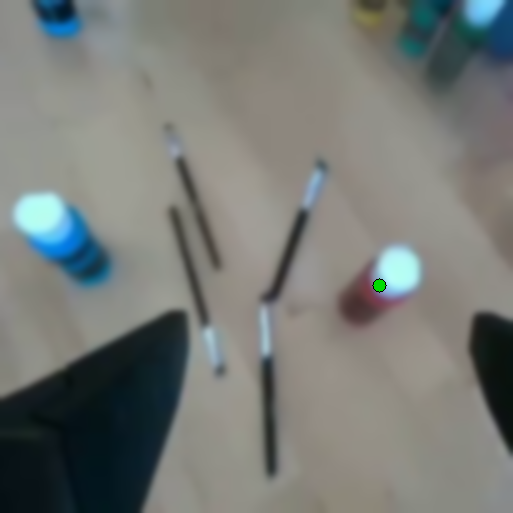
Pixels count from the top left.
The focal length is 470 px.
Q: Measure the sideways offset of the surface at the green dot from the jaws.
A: Right 4.3 centimetres
